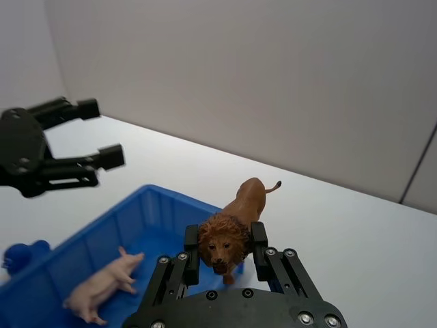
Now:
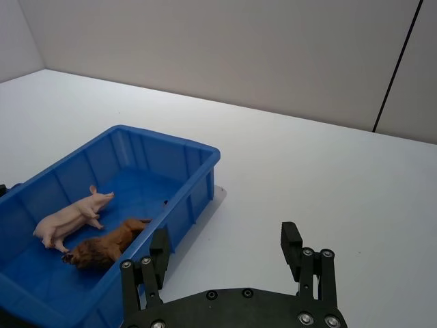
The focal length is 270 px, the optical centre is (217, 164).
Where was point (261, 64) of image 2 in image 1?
[288, 126]
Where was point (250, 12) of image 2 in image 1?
[283, 78]
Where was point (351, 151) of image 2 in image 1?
[381, 225]
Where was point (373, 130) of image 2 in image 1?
[400, 202]
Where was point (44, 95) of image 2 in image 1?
[66, 134]
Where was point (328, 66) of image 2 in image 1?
[356, 136]
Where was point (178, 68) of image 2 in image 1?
[203, 120]
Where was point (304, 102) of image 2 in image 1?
[329, 167]
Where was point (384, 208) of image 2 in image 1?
[425, 298]
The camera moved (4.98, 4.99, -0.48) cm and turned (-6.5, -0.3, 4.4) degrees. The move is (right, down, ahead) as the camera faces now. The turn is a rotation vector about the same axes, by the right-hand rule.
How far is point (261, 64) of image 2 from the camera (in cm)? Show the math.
In image 1: (288, 126)
Lens distortion: small
Without the rotation = (288, 126) rotated by (6.5, 0.3, -4.4) degrees = (287, 88)
Disparity in x = 287 − 261 = 26 px
Pixels from centre = 287 − 217 = 70 px
Depth = (focal length × move right − pixels from centre × move ahead) / disparity = (270 × 4.98 − 70 × (-0.48)) / 26 = (1344.6 − (-33.6)) / 26 = 1378.2 / 26 = 53.0 cm
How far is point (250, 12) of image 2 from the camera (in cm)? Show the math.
In image 1: (283, 78)
Lens distortion: small
Without the rotation = (283, 78) rotated by (6.5, 0.3, -4.4) degrees = (279, 38)
Disparity in x = 279 − 250 = 29 px
Pixels from centre = 279 − 217 = 62 px
Depth = (focal length × move right − pixels from centre × move ahead) / disparity = (270 × 4.98 − 62 × (-0.48)) / 29 = (1344.6 − (-29.76)) / 29 = 1374.36 / 29 = 47.4 cm
